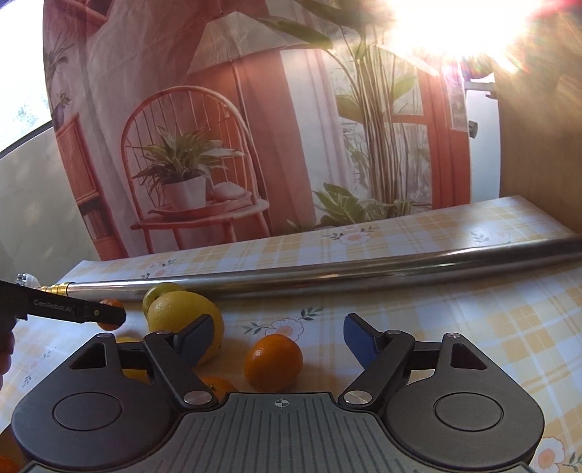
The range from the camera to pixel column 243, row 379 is 18.6 cm.
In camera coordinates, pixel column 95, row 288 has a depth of 32.4 cm.
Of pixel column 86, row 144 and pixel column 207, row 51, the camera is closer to pixel column 207, row 51.
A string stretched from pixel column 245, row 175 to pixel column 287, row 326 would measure 51.3 cm.
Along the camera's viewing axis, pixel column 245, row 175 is 66.0 cm out.
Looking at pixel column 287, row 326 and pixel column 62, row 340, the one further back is pixel column 62, row 340.
